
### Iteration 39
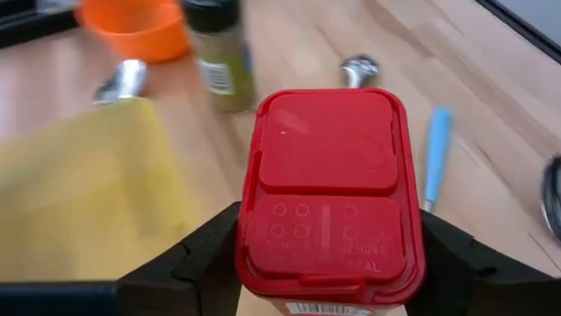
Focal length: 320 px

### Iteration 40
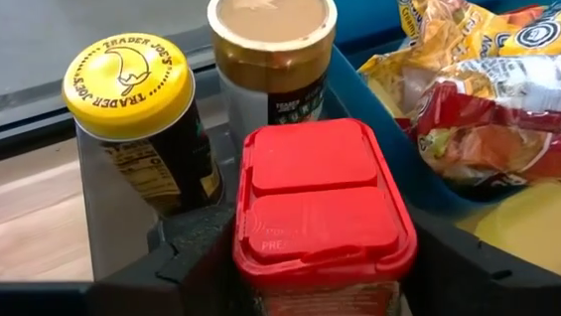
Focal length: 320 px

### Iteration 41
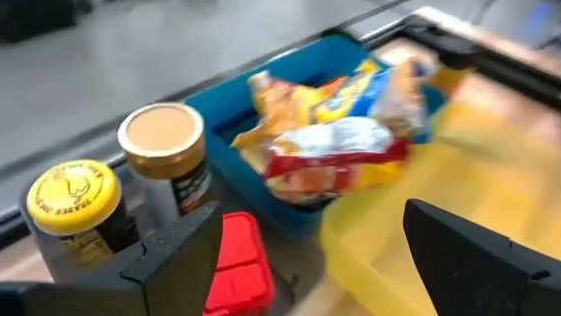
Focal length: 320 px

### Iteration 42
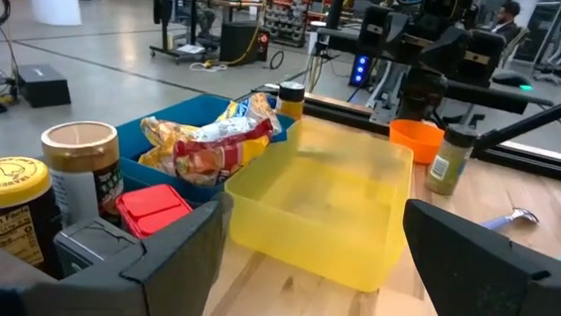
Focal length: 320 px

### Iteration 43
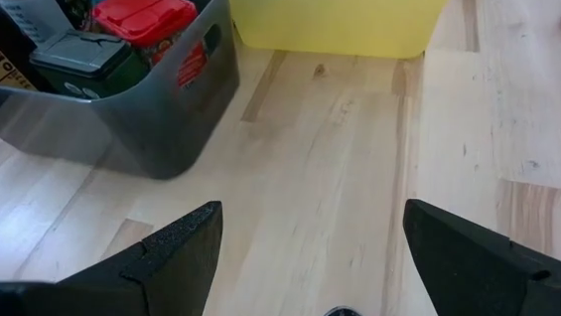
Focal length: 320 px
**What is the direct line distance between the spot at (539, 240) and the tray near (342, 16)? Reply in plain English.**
It comes to 19.6 cm.

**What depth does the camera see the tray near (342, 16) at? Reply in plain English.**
About 24.8 cm from the camera.

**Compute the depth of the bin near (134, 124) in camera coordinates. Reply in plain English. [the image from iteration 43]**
Looks like 17.7 cm.

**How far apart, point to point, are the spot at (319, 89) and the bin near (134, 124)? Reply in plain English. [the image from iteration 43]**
Close to 14.2 cm.

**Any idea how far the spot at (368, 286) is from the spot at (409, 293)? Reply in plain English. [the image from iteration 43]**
Around 2.0 cm, point to point.

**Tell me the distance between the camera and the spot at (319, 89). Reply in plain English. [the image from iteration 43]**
25.8 cm.

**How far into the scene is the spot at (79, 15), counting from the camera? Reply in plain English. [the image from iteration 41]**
I'd estimate 235.3 cm.

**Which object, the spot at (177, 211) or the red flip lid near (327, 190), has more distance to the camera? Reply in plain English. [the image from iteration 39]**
The spot at (177, 211) is further away.

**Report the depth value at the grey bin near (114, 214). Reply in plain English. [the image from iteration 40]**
Around 21.2 cm.

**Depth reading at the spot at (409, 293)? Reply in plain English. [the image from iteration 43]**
Approximately 15.9 cm.

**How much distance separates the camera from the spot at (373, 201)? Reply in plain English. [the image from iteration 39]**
8.1 cm or so.

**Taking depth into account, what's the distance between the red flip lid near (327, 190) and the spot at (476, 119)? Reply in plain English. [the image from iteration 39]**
That's roughly 25.2 cm.

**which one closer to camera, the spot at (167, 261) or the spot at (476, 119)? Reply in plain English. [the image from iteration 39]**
Should be the spot at (167, 261).

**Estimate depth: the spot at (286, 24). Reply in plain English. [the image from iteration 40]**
Roughly 13.8 cm.

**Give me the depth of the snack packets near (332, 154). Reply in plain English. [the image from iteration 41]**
The camera is 23.5 cm from the snack packets near (332, 154).

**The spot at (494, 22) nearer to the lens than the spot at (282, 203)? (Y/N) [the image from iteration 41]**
N

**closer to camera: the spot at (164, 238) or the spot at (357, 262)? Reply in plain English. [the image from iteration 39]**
It looks like the spot at (357, 262) is nearer.

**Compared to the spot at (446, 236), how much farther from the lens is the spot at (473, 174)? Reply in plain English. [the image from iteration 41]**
Around 30.0 cm deeper.

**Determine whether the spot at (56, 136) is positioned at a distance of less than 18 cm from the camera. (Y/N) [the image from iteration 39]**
N

